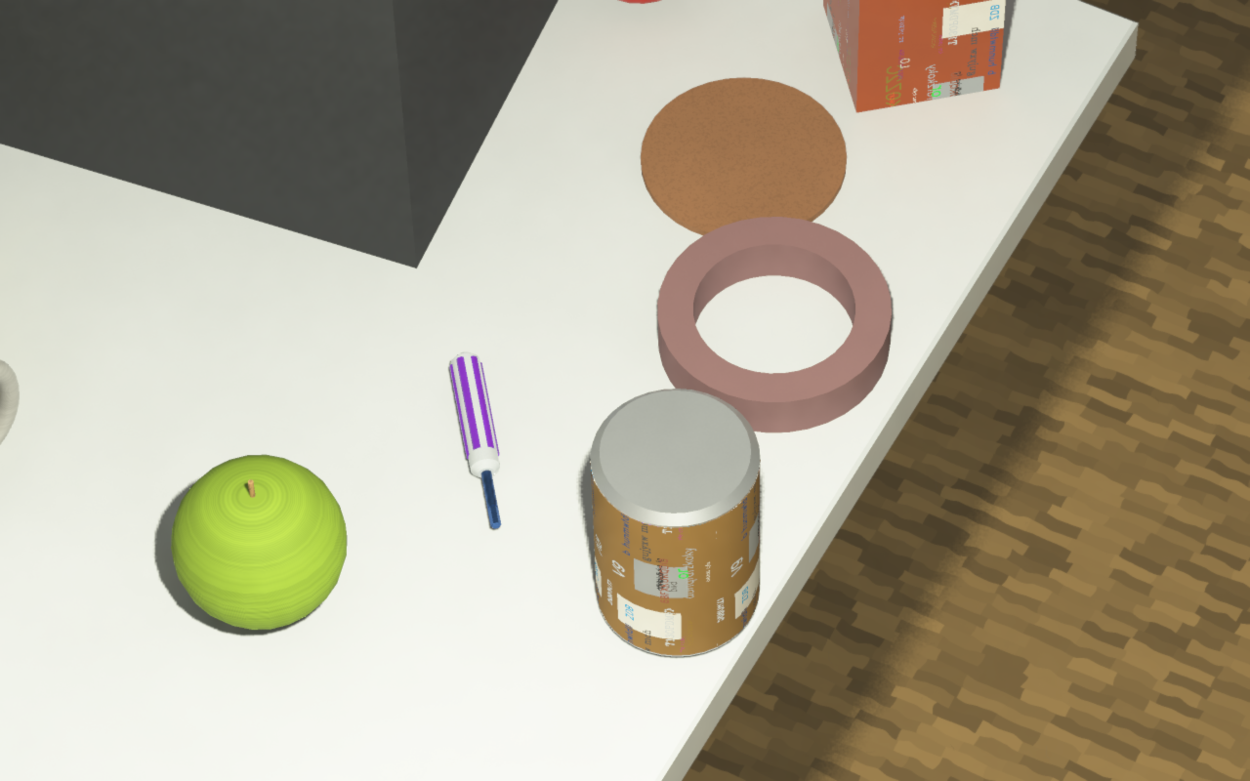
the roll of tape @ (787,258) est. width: 0.1 m.
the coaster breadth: 0.1 m.
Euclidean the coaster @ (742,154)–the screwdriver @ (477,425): 0.2 m.
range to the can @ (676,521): 2.0 m.
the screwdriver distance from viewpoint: 2.2 m.
